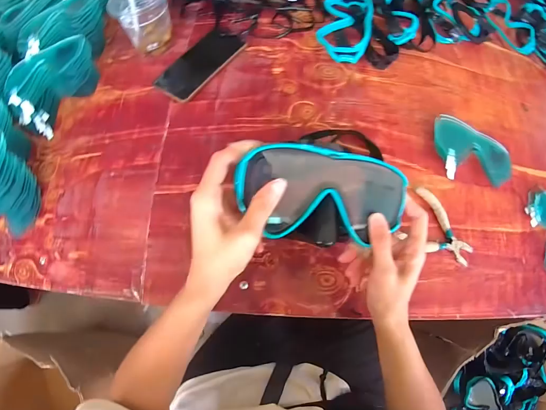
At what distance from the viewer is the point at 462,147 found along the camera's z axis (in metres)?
0.452

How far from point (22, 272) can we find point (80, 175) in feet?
0.573

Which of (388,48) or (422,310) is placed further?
(388,48)

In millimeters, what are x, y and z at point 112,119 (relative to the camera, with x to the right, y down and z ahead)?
(-249, -143, 461)

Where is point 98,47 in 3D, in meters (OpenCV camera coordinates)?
(-0.297, -0.283, 0.462)

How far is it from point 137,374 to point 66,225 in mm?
252

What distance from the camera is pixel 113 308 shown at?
0.989m

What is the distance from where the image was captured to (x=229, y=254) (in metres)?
0.268

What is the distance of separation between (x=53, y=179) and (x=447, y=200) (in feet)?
1.976

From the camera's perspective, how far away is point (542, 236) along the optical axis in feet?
1.428

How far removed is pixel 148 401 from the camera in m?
0.296

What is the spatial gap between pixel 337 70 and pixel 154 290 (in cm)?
43.3

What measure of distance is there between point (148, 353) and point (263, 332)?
26.7 cm

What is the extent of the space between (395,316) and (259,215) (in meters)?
0.171

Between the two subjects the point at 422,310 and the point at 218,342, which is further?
the point at 218,342

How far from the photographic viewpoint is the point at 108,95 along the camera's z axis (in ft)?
1.549

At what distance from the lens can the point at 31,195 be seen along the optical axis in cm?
38.8

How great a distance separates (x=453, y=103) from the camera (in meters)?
0.503

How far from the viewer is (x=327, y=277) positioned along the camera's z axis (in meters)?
0.405

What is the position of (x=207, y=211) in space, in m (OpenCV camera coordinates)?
(-0.055, 0.005, 0.273)
